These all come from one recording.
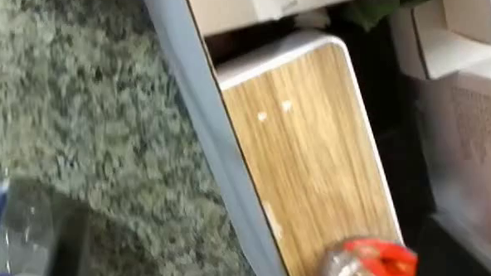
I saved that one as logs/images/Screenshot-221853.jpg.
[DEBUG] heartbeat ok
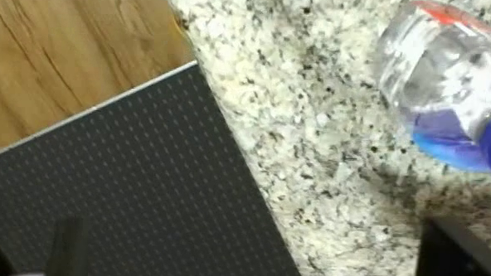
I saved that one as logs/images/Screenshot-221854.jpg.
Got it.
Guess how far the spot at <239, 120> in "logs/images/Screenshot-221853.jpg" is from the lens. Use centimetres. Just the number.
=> 38.6
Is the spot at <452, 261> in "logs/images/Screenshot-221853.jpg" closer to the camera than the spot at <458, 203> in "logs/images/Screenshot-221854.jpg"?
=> yes
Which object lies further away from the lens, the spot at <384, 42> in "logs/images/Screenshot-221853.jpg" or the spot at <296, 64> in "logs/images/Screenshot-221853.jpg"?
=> spot at <384, 42> in "logs/images/Screenshot-221853.jpg"
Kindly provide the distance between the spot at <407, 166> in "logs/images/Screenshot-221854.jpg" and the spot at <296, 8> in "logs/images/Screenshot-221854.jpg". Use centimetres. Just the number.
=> 15.1
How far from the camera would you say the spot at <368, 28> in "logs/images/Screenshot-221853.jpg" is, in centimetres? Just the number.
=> 43.1
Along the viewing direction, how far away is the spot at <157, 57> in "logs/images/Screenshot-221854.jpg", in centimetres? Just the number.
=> 133.0
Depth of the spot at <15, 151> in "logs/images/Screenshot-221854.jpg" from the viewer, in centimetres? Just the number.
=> 141.7
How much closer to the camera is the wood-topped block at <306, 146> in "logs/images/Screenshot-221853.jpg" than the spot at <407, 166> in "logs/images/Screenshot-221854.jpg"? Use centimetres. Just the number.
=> 8.6
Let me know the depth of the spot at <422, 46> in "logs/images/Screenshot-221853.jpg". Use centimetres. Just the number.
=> 41.6
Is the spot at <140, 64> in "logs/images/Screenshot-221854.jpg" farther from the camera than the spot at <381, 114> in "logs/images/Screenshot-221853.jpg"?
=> yes
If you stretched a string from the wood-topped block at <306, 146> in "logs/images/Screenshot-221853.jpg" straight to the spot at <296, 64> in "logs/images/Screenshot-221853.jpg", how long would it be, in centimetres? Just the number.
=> 5.4
